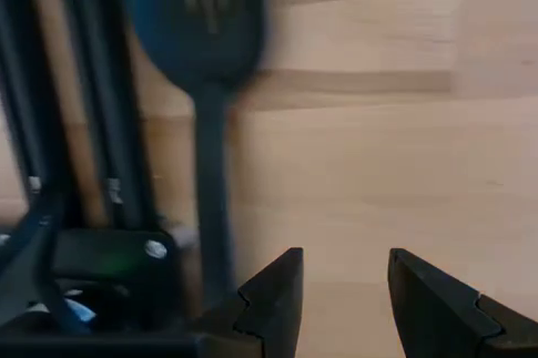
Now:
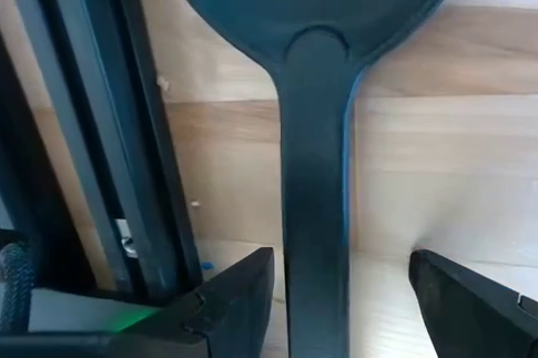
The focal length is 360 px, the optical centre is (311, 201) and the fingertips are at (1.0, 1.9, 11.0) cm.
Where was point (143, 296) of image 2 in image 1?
[122, 226]
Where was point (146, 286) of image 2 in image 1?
[125, 220]
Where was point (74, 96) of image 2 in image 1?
[98, 119]
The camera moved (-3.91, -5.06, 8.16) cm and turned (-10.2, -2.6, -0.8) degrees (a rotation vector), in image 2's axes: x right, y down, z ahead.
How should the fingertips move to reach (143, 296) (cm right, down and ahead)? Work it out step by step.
In image 1: (122, 226)
Lens distortion: small
Without the rotation = (122, 226) rotated by (10.2, 2.6, 0.8) degrees = (142, 159)
Parallax in y = 159 - 296 = -137 px
Pixels from centre = 159 - 201 = -42 px
Depth = (focal length * move down - pixels from centre * move ahead) / parallax = (360 * (-5.06) - (-42) * 8.16) / (-137) = (-1821.6 - (-342.72)) / (-137) = -1478.88 / (-137) = 10.8 cm
Right of the camera = (x - centre x) * depth / focal length = (143 - 311) * 10.8 / 360 = -5.0 cm
Down from the camera = (y - centre y) * depth / focal length = (296 - 201) * 10.8 / 360 = 2.9 cm
From the fingertips = (right, down, depth) - fingertips = (-5.0, 2.9, 10.8) - (1.0, 1.9, 11.0) = (-6.0, 1.0, -0.2) cm
Would the fingertips close on that exact spot? no
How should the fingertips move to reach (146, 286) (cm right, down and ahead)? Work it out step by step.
In image 1: (125, 220)
Lens distortion: small
Without the rotation = (125, 220) rotated by (10.2, 2.6, 0.8) degrees = (144, 153)
Parallax in y = 153 - 286 = -133 px
Pixels from centre = 153 - 201 = -48 px
Depth = (focal length * move down - pixels from centre * move ahead) / parallax = (360 * (-5.06) - (-48) * 8.16) / (-133) = (-1821.6 - (-391.68)) / (-133) = -1429.92 / (-133) = 10.8 cm
Right of the camera = (x - centre x) * depth / focal length = (146 - 311) * 10.8 / 360 = -5.0 cm
Down from the camera = (y - centre y) * depth / focal length = (286 - 201) * 10.8 / 360 = 2.6 cm
From the fingertips = (right, down, depth) - fingertips = (-5.0, 2.6, 10.8) - (1.0, 1.9, 11.0) = (-6.0, 0.7, -0.2) cm
Would the fingertips close on that exact spot? no
